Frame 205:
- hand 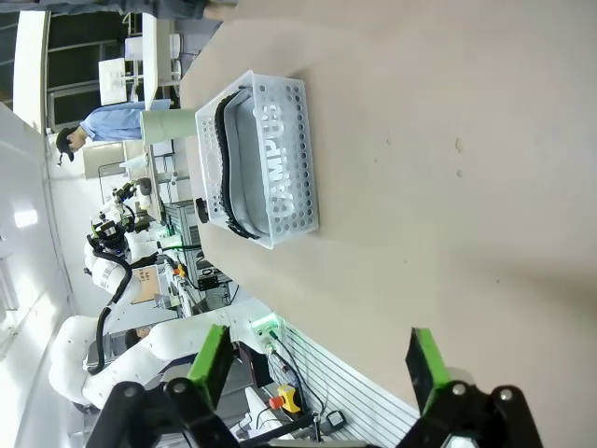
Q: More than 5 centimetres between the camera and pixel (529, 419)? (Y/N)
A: Y
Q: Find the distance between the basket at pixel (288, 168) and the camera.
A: 41 centimetres
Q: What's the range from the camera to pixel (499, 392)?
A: 8 centimetres
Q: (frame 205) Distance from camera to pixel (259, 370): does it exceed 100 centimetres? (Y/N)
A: Y
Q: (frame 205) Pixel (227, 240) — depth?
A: 83 centimetres
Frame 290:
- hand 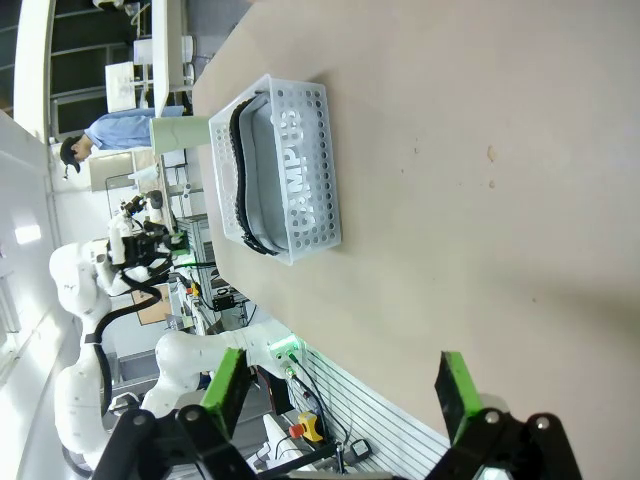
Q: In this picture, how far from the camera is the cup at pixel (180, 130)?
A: 74 centimetres
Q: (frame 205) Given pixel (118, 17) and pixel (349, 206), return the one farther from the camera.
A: pixel (118, 17)
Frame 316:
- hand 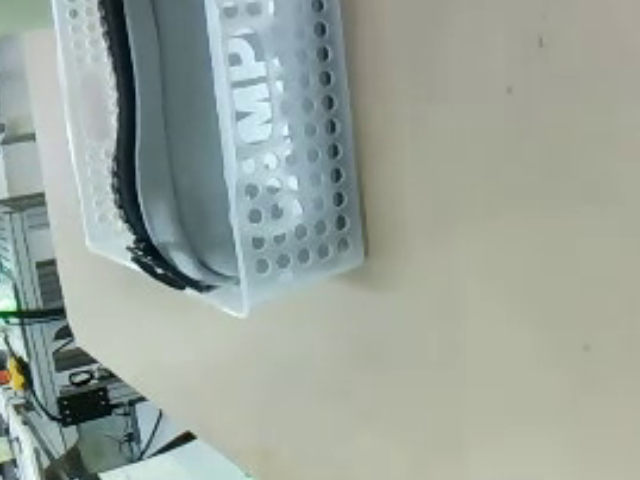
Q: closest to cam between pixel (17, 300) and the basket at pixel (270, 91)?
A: the basket at pixel (270, 91)
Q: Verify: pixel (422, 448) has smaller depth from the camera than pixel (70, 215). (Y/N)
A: Y
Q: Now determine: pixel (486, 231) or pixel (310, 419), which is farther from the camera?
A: pixel (310, 419)
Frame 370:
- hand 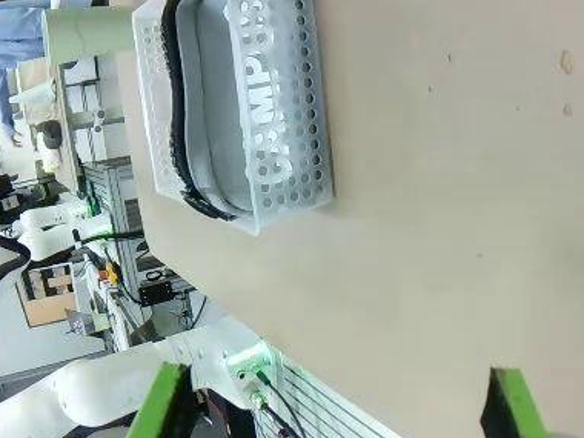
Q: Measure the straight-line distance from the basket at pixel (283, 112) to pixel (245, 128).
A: 4 centimetres
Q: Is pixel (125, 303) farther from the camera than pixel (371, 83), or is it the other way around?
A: pixel (125, 303)
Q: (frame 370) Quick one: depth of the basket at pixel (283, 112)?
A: 40 centimetres
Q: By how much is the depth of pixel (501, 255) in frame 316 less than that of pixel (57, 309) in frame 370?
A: 297 centimetres
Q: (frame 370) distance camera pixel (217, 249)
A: 73 centimetres
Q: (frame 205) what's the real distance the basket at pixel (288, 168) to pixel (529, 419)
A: 37 centimetres
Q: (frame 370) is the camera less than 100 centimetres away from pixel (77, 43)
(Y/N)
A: Y
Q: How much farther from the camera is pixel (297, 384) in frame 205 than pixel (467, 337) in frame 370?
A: 61 centimetres
